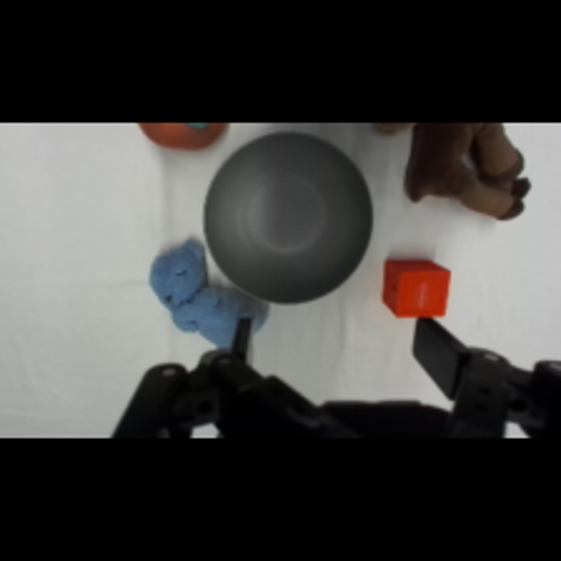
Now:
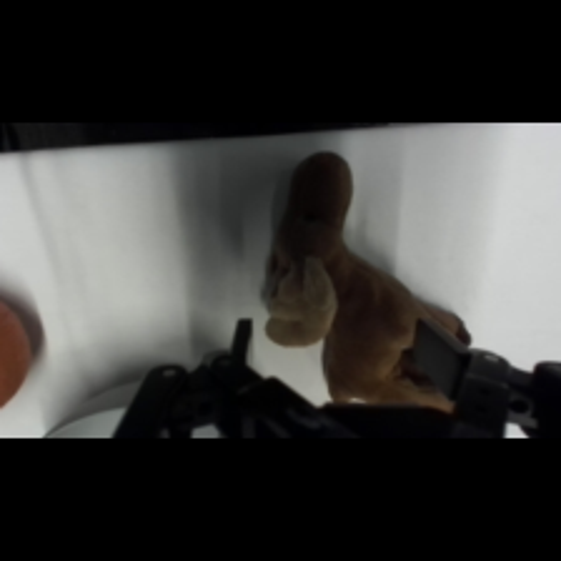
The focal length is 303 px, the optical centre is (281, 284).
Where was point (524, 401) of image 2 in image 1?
on the gripper
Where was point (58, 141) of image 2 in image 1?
out of view
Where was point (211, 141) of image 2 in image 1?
out of view
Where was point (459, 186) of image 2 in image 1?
out of view
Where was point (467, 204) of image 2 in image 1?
out of view
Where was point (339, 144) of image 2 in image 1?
out of view
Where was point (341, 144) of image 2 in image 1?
out of view
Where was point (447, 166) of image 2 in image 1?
out of view
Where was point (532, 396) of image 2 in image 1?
on the gripper
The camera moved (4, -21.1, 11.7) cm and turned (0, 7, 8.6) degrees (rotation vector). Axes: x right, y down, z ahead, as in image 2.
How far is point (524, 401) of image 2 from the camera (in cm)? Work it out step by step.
Match in image 1: it moves with the camera, so can't triangulate
Depth: about 10.1 cm
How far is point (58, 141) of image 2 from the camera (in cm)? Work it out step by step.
Match in image 1: out of view, so can't triangulate
Depth: about 18.2 cm
